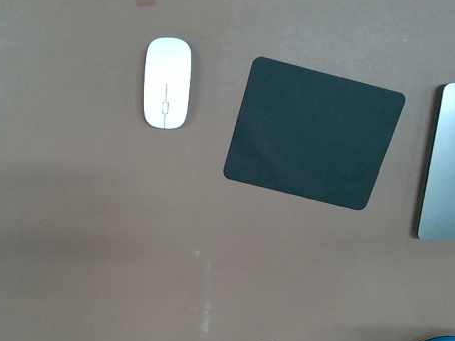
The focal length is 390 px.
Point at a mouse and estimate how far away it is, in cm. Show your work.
Position in the image: (169, 56)
Edges: (164, 129), (169, 38)
Size in pixels = sqrt((169 - 164)**2 + (129 - 38)**2) = 91 px
Actual size ~ 11.3 cm
Distance = focal length * actual size / size in pixels = 390 * 11.3 / 91 = 48.4 cm
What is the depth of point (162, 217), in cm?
55.4
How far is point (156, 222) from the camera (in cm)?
55.6
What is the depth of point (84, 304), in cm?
59.3
